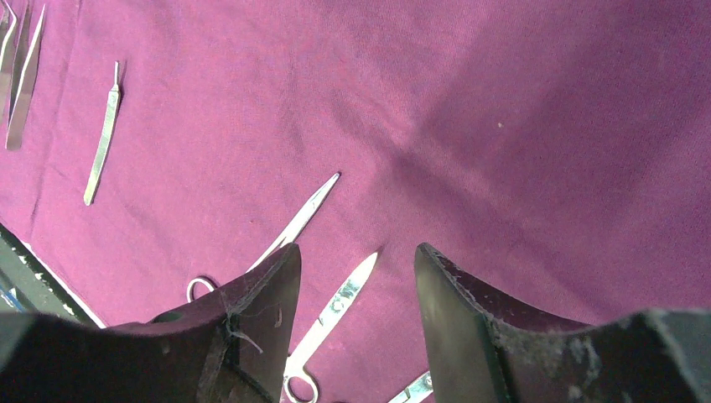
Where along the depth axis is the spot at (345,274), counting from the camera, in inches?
~8.3 in

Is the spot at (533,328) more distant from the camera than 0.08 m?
nope

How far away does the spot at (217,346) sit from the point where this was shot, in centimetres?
~6.4 cm

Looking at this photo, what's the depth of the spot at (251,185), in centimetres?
~22.3 cm

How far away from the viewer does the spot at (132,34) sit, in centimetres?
~23.2 cm

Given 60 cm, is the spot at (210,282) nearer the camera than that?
yep

